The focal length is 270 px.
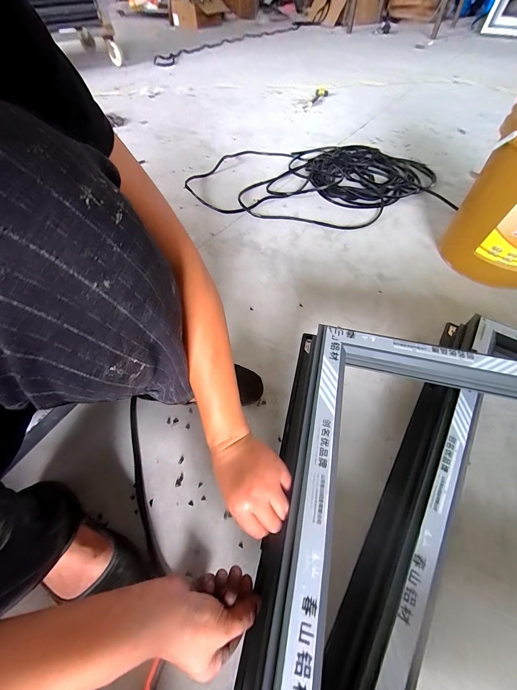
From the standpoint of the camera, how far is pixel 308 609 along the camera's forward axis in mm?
251

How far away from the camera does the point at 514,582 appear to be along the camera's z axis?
1.238 ft

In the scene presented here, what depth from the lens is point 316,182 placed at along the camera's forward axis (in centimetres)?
100.5

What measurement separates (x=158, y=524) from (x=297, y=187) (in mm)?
1093

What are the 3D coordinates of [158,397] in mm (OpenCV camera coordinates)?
(-158, 83, 418)

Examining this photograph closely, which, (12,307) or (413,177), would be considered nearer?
(12,307)

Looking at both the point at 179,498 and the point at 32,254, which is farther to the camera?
the point at 179,498

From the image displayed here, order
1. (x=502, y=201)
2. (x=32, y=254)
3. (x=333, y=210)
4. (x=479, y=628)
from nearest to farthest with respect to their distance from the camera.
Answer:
(x=32, y=254) → (x=479, y=628) → (x=502, y=201) → (x=333, y=210)

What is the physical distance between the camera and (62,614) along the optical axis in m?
0.233

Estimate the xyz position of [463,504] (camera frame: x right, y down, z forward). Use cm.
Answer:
(32.5, 25.2, 42.1)

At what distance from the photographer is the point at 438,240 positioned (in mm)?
798

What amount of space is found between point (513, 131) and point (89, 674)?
993mm

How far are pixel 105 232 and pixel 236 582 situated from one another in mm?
378

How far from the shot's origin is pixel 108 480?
47.6 centimetres

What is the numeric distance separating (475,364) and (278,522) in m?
0.360

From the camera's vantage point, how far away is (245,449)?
32.9cm

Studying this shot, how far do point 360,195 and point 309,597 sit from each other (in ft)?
3.519

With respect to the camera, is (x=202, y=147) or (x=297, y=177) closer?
(x=297, y=177)

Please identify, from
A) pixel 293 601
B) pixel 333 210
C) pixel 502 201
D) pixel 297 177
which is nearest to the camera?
pixel 293 601

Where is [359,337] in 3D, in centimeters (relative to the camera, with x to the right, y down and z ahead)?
(16.4, -1.2, 43.3)

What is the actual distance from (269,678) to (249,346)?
1.573ft

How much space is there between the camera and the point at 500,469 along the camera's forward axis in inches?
17.93

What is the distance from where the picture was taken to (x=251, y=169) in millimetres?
1114
